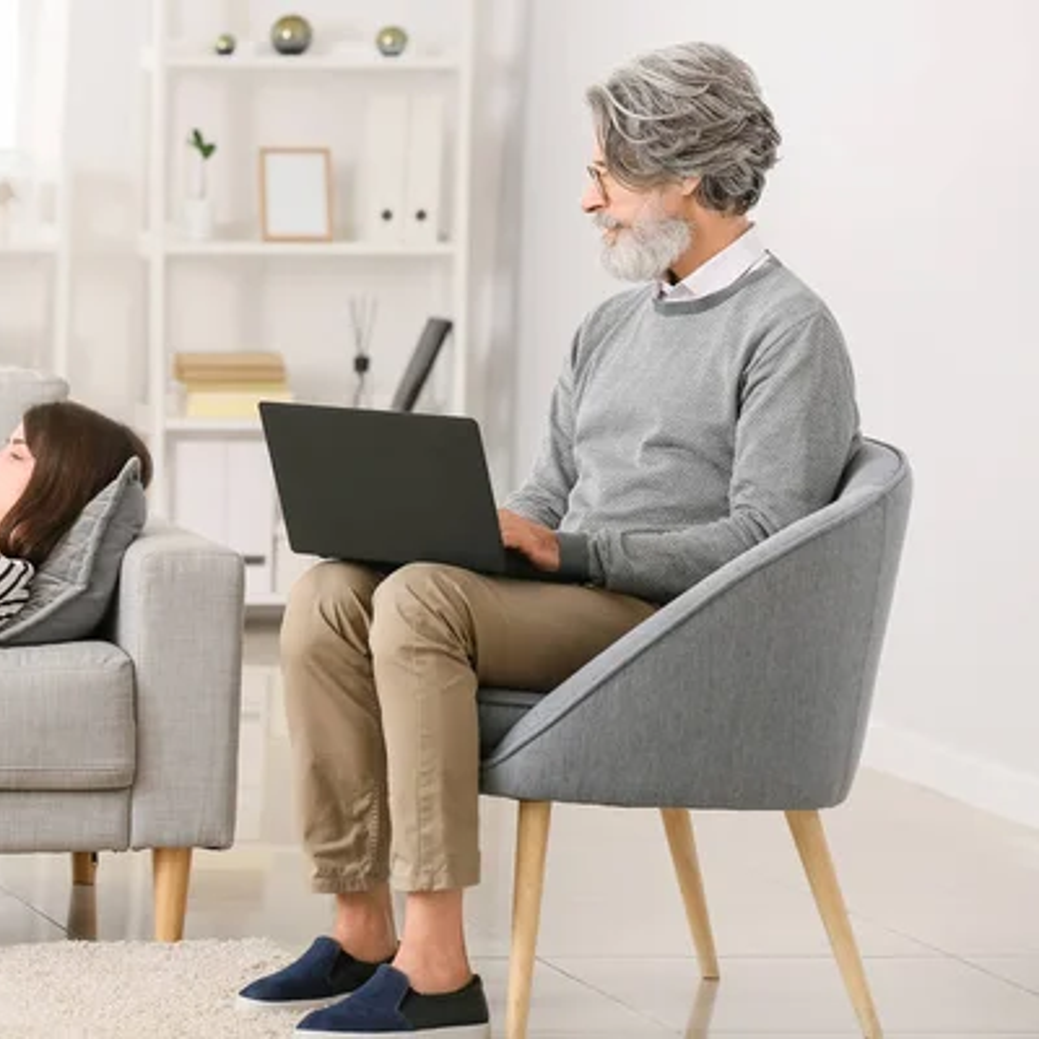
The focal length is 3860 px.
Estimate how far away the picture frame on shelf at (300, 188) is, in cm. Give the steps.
Edges: (294, 147), (294, 242)
True size: about 25.1 cm
Apparent size = 242 - 147 = 95 px
Depth = focal length * true size / apparent size = 3860 * 25.1 / 95 = 1019.9 cm
